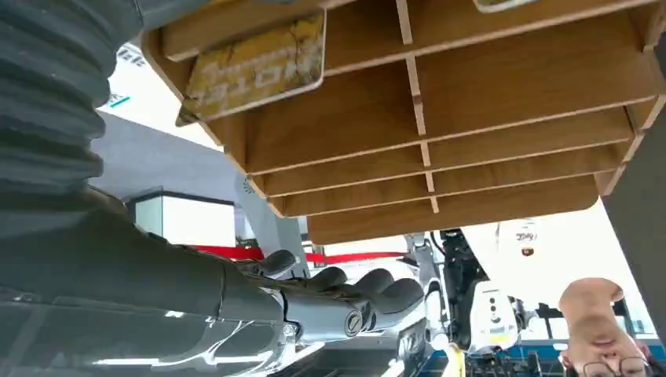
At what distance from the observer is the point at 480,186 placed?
201 mm

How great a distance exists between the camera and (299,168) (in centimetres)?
21.1

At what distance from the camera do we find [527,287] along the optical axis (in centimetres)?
93.0

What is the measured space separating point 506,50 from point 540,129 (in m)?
0.04

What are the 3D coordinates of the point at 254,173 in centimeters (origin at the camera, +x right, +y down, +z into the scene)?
(-4.6, -1.0, 19.6)

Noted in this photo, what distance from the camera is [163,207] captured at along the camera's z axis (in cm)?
323.1

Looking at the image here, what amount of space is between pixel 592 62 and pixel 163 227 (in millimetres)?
3502

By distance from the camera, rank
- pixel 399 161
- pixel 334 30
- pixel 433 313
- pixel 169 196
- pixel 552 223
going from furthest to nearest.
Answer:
pixel 169 196 → pixel 433 313 → pixel 552 223 → pixel 399 161 → pixel 334 30

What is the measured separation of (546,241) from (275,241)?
0.96 metres

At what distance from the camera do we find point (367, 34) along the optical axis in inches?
5.40

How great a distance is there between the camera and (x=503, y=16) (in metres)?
0.12

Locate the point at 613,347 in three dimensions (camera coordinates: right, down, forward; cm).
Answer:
(62.9, 35.1, 75.5)

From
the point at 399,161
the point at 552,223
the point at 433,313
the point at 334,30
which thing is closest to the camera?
the point at 334,30

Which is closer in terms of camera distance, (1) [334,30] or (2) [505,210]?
(1) [334,30]

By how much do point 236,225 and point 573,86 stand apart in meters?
4.36

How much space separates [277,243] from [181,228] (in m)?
2.36

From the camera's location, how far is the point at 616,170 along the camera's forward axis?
0.19 m

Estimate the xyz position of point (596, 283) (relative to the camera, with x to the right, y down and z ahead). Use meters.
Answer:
(0.667, 0.235, 0.852)

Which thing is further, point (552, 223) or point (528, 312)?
point (528, 312)

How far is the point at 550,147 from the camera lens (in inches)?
6.79

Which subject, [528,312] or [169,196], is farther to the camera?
[169,196]

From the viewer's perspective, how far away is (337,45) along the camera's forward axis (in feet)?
0.46

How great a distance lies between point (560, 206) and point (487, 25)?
5.64 inches
